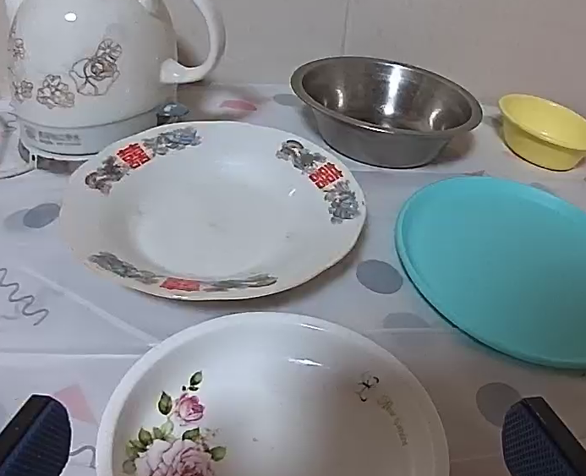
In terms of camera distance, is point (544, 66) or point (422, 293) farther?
point (544, 66)

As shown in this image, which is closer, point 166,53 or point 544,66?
point 166,53

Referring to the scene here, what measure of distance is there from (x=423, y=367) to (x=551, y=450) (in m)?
0.201

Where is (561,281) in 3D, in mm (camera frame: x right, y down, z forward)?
(195, 31, 341)

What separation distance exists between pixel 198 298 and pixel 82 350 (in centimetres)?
7.3

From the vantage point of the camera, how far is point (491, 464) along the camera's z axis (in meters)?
0.229

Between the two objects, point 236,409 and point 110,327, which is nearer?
point 236,409

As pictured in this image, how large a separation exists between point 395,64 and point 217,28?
0.700 ft

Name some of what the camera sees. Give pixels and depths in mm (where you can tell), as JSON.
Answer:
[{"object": "steel bowl", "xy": [387, 113]}, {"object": "teal plate", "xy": [523, 270], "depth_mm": 349}, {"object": "yellow bowl", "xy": [548, 132]}, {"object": "white ceramic kettle", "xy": [95, 54], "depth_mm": 360}, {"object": "white rose-pattern plate", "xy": [282, 460], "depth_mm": 227}]

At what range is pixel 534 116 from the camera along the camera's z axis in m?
0.530

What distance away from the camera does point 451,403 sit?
10.19 inches

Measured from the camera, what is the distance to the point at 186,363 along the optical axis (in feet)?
0.834

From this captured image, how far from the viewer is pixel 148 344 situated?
276mm

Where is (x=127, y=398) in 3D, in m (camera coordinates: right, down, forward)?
(-0.075, 0.073, 0.220)

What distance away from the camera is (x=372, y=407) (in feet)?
0.809

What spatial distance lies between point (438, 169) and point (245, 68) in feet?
0.811

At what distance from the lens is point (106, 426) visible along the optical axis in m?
0.208

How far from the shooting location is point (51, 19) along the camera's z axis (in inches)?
13.69
